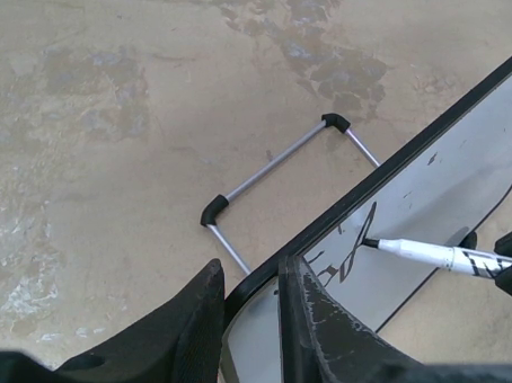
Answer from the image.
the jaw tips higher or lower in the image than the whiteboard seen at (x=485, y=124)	lower
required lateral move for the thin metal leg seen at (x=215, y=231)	left
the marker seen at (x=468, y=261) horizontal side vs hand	right
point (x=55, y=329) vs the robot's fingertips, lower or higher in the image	lower
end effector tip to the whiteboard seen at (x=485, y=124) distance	14.0 cm
